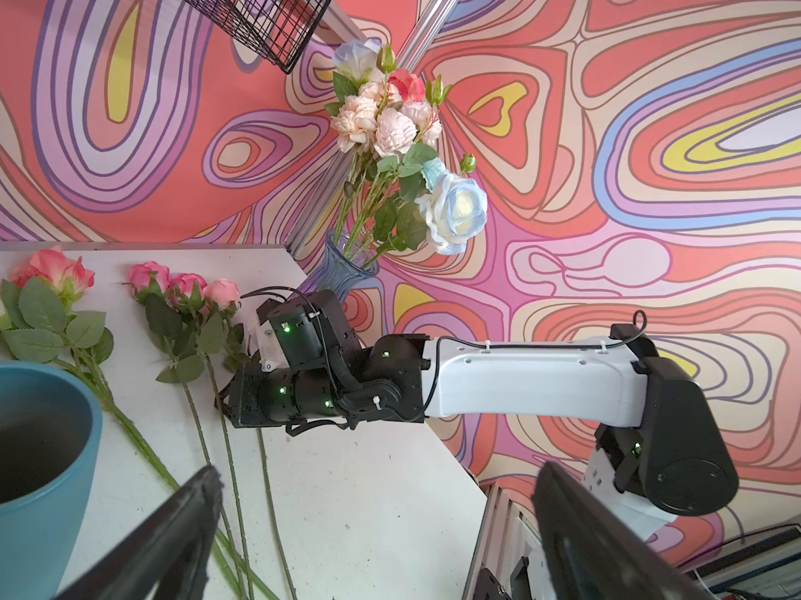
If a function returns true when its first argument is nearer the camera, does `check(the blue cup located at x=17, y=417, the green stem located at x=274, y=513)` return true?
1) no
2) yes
2
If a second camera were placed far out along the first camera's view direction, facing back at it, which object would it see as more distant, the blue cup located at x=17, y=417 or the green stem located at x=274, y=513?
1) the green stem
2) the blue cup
2
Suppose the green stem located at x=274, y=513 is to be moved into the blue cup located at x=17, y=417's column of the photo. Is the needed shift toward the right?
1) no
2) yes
1
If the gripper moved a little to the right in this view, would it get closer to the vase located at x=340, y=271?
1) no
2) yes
1
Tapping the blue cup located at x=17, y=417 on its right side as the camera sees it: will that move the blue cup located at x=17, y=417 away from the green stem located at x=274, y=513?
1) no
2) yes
2
